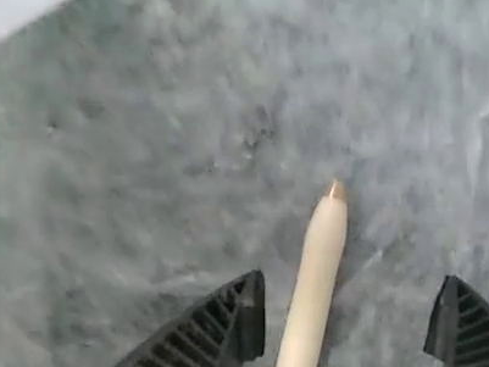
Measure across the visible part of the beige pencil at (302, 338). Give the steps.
True span: about 1.1 cm
Opposite edges: (283, 334), (322, 343)
Apparent span = sqrt((322 - 283)^2 + (343 - 334)^2) = 40 px
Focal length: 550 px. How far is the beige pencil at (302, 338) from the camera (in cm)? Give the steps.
Distance from the camera = focal length * true span / apparent span = 550 * 1.1 / 40 = 15.1 cm
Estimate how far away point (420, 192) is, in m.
0.160
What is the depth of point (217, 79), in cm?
16.4
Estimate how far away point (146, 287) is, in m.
0.161
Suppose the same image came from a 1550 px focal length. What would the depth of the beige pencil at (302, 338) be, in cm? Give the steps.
Distance from the camera = focal length * true span / apparent span = 1550 * 1.1 / 40 = 42.6 cm
